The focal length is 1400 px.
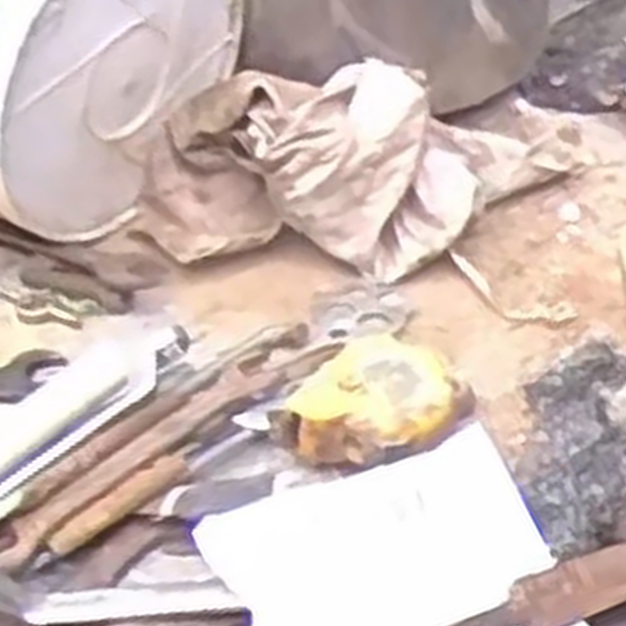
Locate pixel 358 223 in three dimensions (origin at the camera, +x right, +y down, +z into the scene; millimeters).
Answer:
(22, -43, 682)

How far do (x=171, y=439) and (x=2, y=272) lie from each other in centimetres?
15.9

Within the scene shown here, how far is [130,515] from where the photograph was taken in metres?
0.559

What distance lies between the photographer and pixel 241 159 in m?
0.722

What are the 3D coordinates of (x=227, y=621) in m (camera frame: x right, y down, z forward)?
(-0.031, 0.114, 0.524)

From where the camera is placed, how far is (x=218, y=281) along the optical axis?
2.251 feet

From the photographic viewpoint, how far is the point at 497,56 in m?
0.824

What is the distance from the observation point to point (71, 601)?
0.531 meters

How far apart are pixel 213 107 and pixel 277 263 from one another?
8.6 centimetres

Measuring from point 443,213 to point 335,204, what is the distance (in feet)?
0.183

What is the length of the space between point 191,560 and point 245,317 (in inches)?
6.03

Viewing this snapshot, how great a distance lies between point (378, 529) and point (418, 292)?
0.192 metres

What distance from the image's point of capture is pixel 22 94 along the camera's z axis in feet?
2.025

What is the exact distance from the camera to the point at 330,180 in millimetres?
669

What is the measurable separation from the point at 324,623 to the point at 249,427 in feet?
0.454

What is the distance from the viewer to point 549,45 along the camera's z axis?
86.4 cm

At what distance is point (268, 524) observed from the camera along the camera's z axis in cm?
51.3

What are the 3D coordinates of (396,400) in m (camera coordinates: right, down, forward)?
(0.035, 0.036, 0.579)
